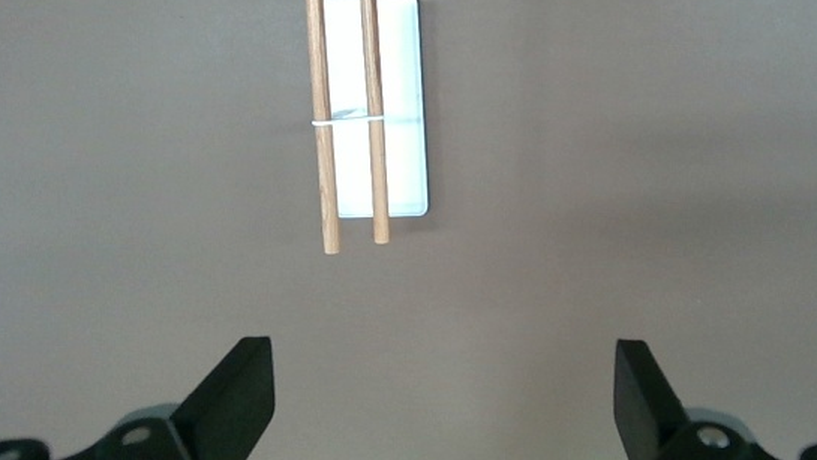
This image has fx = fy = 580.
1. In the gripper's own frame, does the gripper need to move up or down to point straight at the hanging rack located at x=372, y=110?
up
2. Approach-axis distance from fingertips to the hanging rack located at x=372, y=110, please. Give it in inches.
15.0
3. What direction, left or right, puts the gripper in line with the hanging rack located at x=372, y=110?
left
